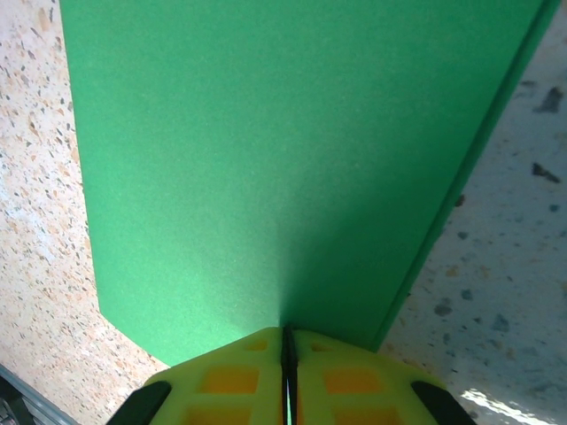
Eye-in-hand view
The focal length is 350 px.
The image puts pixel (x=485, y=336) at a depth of 2.6 inches.
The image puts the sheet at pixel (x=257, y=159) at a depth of 2.8 inches.
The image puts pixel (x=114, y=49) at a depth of 3.1 inches.
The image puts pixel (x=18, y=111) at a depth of 4.4 inches.
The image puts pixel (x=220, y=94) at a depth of 2.8 inches.
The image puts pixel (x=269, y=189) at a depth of 2.9 inches.
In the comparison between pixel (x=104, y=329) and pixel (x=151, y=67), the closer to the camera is pixel (x=151, y=67).
